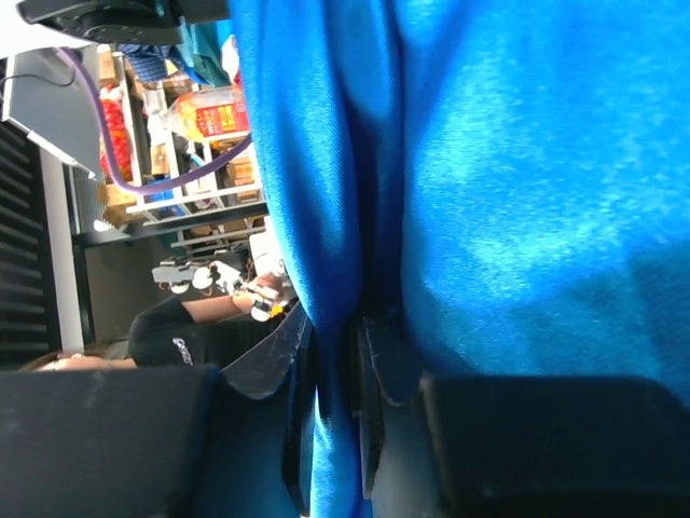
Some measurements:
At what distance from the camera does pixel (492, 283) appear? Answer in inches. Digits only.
3.9
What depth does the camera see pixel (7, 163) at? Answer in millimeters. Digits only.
2514
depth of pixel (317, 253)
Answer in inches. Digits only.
4.6
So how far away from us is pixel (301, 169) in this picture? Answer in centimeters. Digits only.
11.3
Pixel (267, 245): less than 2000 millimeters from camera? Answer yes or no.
yes
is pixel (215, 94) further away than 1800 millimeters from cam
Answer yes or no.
no
